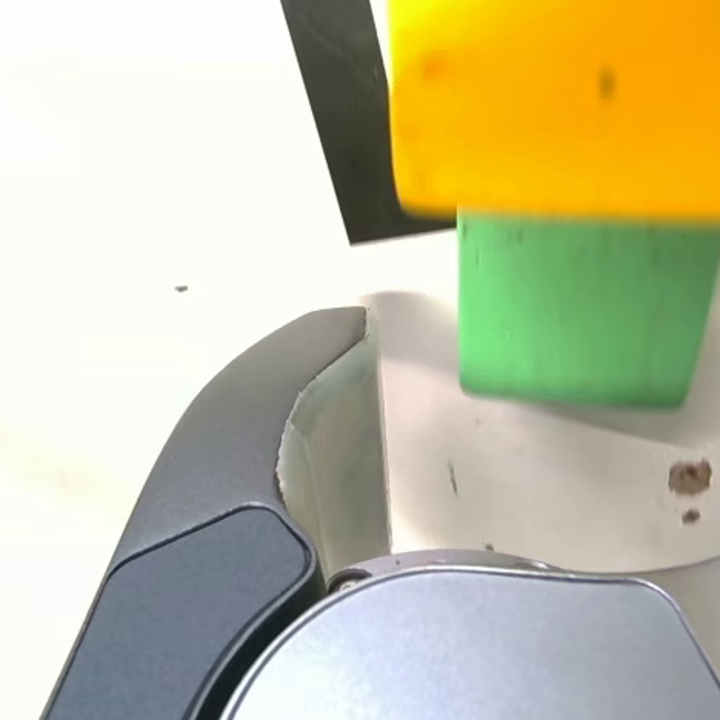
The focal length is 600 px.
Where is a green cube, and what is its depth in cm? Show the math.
Pixel: (586, 308)
Edge pixels: (459, 307), (708, 317)
Apparent size = √((708 - 459)² + (317 - 307)²) = 249 px
True size ≈ 4.1 cm
Distance = focal length · true size / apparent size = 600 · 4.1 / 249 = 9.9 cm
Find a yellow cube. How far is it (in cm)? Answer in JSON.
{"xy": [622, 108], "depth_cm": 4.5}
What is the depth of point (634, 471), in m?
0.162
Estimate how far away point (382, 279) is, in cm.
15.0
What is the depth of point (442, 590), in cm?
6.0
